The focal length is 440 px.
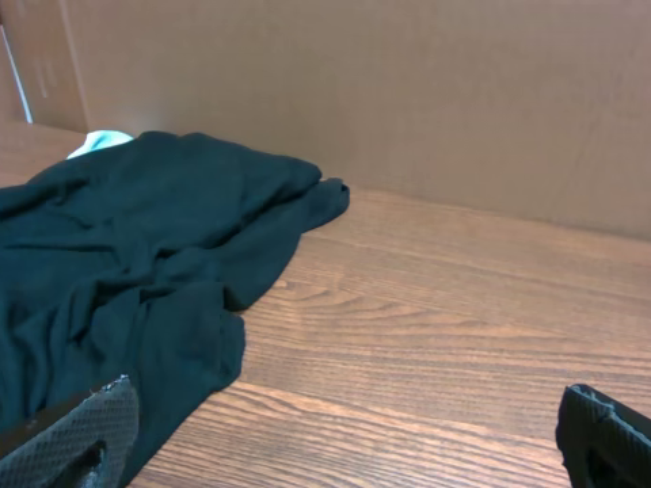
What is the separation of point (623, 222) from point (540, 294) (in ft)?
0.839

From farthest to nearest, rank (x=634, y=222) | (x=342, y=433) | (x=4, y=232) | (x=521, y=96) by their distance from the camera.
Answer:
1. (x=634, y=222)
2. (x=521, y=96)
3. (x=4, y=232)
4. (x=342, y=433)

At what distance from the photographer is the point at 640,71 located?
0.478 meters

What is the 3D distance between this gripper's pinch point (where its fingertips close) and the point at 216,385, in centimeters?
22.1

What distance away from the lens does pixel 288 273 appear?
1.375 feet

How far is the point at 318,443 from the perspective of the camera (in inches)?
10.62

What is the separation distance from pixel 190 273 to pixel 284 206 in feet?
0.539

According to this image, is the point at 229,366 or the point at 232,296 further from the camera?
the point at 232,296

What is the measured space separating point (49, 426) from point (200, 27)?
557mm

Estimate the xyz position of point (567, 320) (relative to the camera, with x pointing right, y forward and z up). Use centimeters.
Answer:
(23.3, 40.9, -7.4)

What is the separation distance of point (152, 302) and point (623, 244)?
1.910 ft

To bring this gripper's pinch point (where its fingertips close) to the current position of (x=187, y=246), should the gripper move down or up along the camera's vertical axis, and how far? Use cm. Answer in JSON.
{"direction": "up", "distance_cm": 3.2}

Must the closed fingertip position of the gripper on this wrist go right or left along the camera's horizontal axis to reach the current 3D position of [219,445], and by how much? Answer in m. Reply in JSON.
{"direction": "left", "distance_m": 0.067}

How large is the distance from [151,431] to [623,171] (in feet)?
1.971

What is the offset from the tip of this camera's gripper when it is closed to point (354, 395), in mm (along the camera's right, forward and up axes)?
(16, 210, -71)

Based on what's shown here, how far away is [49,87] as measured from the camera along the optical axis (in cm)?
62.3

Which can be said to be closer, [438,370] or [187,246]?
[438,370]

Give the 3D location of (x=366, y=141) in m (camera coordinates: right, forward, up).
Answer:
(0.055, 0.578, 0.134)

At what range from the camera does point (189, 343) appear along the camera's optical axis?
299 mm

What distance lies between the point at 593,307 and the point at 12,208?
53.3 centimetres

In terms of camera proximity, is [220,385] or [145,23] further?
[145,23]

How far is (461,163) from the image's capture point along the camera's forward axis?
0.573 meters

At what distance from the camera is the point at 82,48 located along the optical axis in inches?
22.80

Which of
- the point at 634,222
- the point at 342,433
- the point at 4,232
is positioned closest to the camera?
the point at 342,433

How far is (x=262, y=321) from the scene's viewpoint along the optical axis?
14.08 inches

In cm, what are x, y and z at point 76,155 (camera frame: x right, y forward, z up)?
(-27.8, 50.8, 9.9)

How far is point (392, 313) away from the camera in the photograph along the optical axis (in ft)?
1.265
